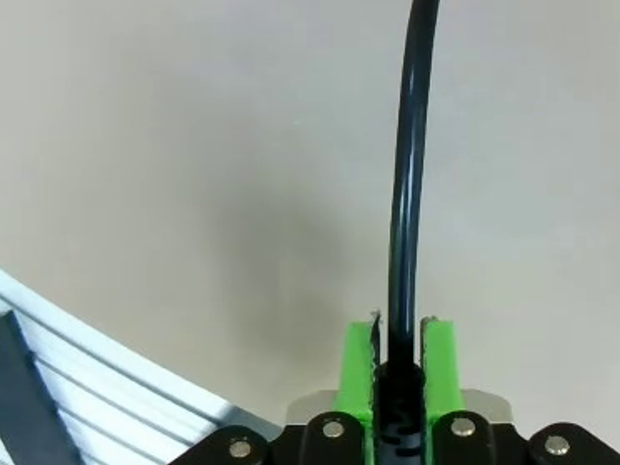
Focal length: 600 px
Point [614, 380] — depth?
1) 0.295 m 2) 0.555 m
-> 1
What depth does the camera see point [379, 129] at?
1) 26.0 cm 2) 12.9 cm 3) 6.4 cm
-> 1
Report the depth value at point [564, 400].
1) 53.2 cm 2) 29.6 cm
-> 2
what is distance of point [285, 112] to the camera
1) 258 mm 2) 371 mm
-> 1
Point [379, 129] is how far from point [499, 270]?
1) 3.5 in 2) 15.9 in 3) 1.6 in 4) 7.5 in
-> 1
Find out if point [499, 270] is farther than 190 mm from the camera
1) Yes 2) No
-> 1
